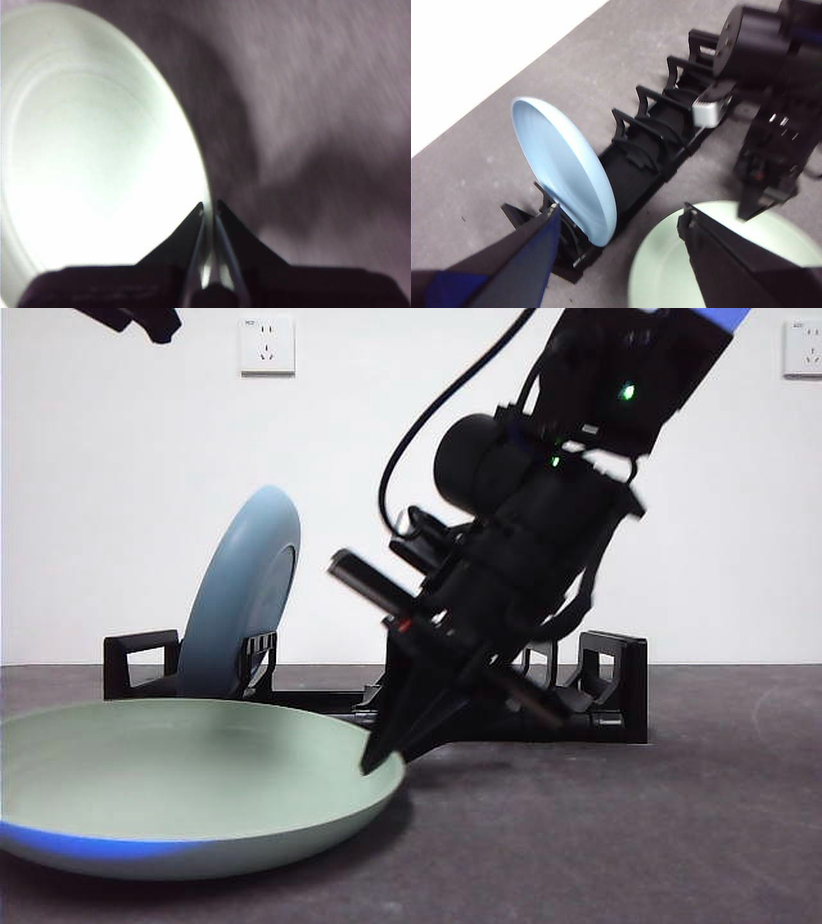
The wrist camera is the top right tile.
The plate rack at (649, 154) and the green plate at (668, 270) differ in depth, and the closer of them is the green plate.
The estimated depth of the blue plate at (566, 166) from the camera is 39.9 centimetres.
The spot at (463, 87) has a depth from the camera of 66.6 centimetres.
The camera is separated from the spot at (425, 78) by 61.0 centimetres.
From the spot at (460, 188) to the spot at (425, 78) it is 25.1 centimetres.
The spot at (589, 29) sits 74.2 centimetres from the camera.
